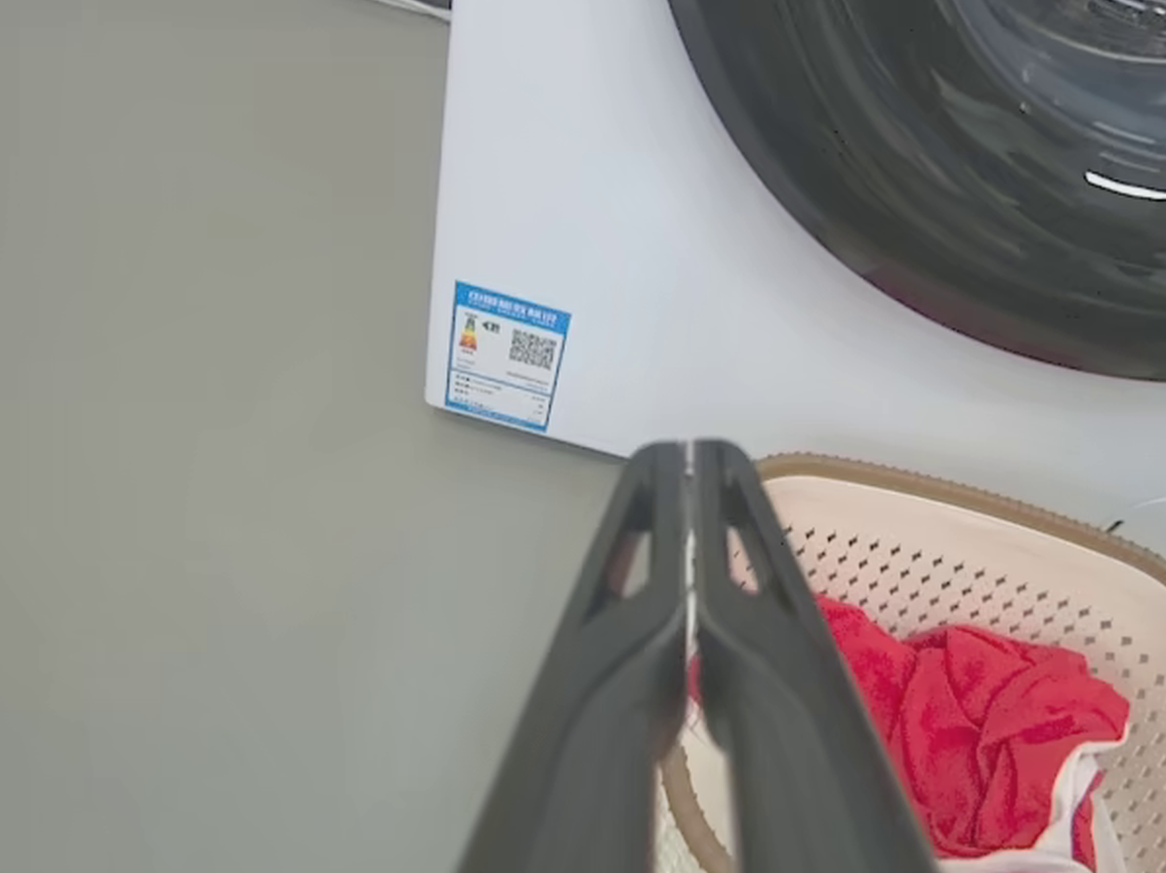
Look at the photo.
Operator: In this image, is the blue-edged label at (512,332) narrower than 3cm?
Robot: nope
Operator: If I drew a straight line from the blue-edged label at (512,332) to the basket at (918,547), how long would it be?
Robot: approximately 28.0cm
